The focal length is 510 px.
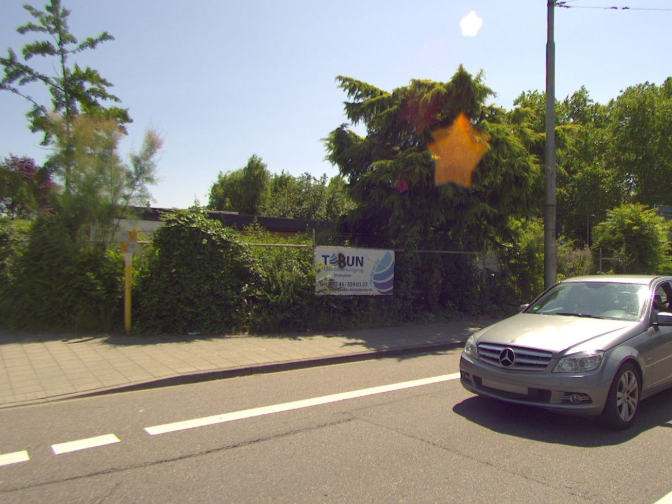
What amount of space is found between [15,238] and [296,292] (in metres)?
6.21

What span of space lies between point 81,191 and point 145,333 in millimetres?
3086

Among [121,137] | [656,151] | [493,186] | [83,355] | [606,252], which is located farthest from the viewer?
[656,151]

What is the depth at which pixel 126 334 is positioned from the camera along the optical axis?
1008 cm

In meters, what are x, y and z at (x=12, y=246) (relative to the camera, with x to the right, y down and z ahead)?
(-6.70, -0.11, 11.26)

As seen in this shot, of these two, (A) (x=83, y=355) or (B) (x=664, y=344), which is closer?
(B) (x=664, y=344)

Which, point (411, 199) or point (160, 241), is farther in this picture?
point (411, 199)

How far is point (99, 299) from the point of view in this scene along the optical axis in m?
10.5

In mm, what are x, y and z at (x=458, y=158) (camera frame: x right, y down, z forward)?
(2967, -2156, 12151)

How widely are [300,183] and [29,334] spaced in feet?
113

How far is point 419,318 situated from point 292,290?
3194 millimetres

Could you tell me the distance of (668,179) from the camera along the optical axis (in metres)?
43.6

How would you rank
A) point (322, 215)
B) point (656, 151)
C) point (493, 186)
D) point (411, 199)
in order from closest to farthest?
1. point (411, 199)
2. point (493, 186)
3. point (322, 215)
4. point (656, 151)

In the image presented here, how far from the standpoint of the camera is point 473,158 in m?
12.2

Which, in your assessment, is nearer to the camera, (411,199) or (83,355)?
(83,355)

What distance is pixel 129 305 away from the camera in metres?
10.2

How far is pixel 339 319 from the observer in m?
11.1

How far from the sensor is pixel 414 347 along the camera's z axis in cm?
943

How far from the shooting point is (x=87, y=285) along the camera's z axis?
10394 millimetres

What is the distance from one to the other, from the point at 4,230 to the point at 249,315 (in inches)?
228

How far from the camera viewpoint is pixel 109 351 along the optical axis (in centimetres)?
862

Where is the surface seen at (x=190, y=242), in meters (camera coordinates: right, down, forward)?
(-2.80, -0.18, 10.20)

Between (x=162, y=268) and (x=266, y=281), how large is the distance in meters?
2.06
